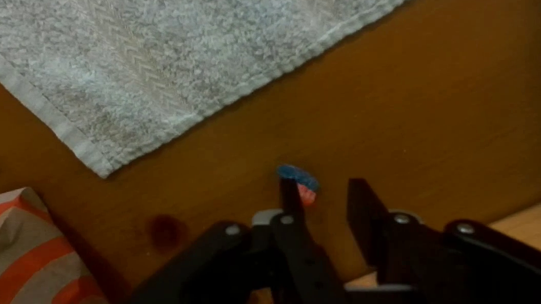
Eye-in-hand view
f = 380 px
the surface at (x=461, y=64) observed depth	0.203 m
range to the surface at (x=45, y=57)	0.187 m
sensor-to-surface at (x=12, y=271) distance	0.184 m
the surface at (x=143, y=107) range from camera	0.201 m
the surface at (x=21, y=200) distance from viewpoint	0.208 m
the surface at (x=487, y=56) depth (from camera)	0.202 m
camera-to-surface at (x=269, y=64) distance	0.195 m
